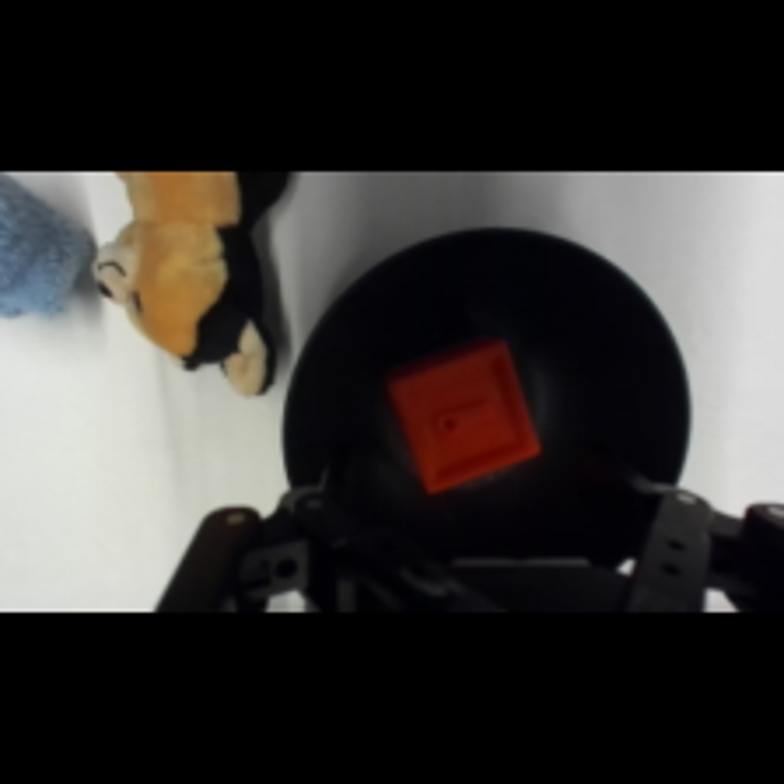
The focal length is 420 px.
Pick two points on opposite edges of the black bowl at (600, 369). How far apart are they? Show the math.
Real span ≈ 17.0 cm
Edges: (292, 391), (688, 400)
Span in the image = sqrt((688 - 292)^2 + (400 - 391)^2) = 396 px
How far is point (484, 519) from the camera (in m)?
0.24
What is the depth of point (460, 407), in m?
0.19
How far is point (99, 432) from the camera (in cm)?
24.1
